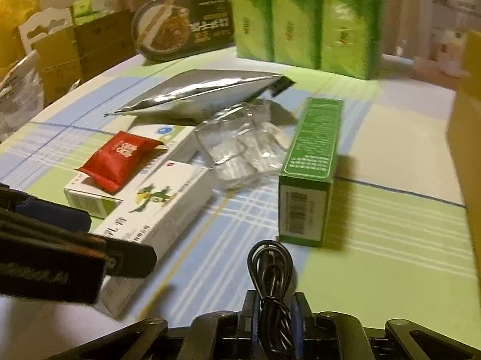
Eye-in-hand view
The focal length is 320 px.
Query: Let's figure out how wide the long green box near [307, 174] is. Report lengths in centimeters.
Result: 3.0 cm
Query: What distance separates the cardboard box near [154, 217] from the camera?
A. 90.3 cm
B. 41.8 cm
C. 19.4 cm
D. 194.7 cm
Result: C.
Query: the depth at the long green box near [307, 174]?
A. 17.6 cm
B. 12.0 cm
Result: A.
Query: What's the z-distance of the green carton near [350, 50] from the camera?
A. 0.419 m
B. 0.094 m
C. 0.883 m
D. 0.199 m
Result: A.
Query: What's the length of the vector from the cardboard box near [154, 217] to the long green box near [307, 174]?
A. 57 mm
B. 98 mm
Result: B.
